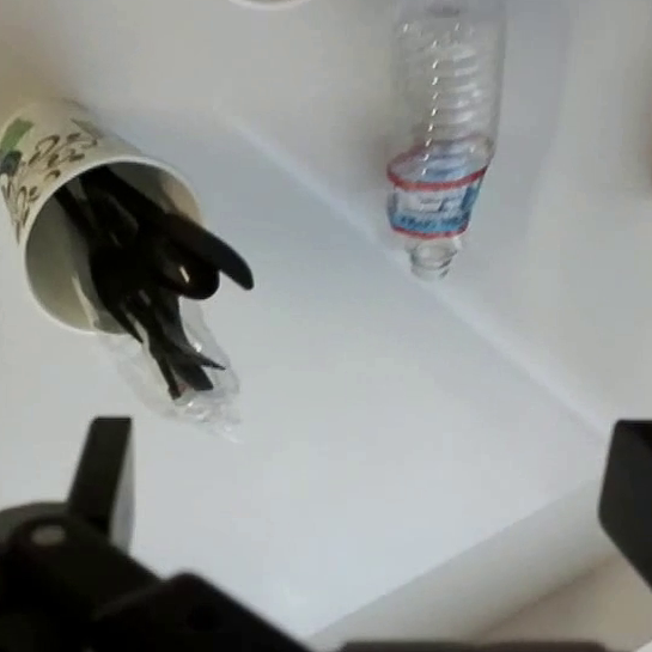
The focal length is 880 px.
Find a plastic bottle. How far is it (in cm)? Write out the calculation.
Location: (451, 24)
Opposite edges: (397, 131), (495, 137)
Size in pixels = √((495 − 397)² + (137 − 131)²) = 98 px
Real size ≈ 5.9 cm
Distance = focal length × real size ÷ size in pixels = 880 × 5.9 ÷ 98 = 53.0 cm
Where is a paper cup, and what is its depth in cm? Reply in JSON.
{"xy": [58, 144], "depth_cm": 40.8}
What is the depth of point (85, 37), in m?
0.443
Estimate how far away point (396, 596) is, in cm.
89.5
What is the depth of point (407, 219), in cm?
54.2
